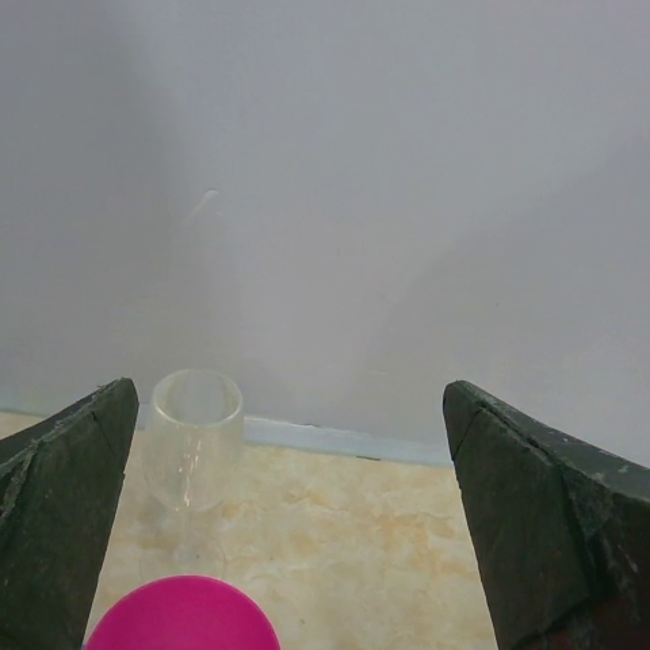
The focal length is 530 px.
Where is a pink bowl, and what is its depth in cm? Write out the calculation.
Location: (182, 612)
Endpoints: (107, 612), (262, 612)
Apparent size = 262 - 107 = 155 px
True size ≈ 6.8 cm
Distance = focal length × true size / apparent size = 530 × 6.8 / 155 = 23.3 cm
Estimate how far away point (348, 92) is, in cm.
41.9
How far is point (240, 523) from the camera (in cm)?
47.5
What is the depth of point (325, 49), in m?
0.40
